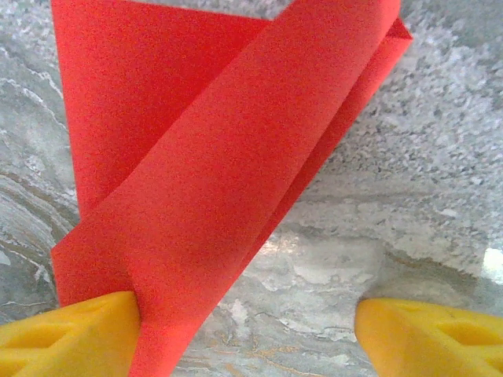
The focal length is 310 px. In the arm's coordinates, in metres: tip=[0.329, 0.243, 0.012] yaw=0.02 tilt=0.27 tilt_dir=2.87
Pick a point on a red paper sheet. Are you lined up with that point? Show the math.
Red paper sheet: pixel (207, 115)
Spot straight below the gripper: (258, 298)
Error right in the image ≈ -0.011 m
Error up in the image ≈ 0.056 m
Image right, in the arm's axes = (cos(yaw), sin(yaw)) = (cos(0.02), sin(0.02)) = (1.000, 0.020)
Image up, in the arm's axes = (-sin(yaw), cos(yaw)) = (-0.020, 1.000)
Move = error right × image right + error up × image up = -0.011 × (1.000, 0.020) + 0.056 × (-0.020, 1.000) = (-0.012, 0.056) m
New position = tip + move = (0.329, 0.243) + (-0.012, 0.056) = (0.317, 0.299) m
Length of the move = √((-0.012)² + 0.056²) = 0.057 m
Lined up (within 0.02 m)? 0.057 ≥ 0.02, so no
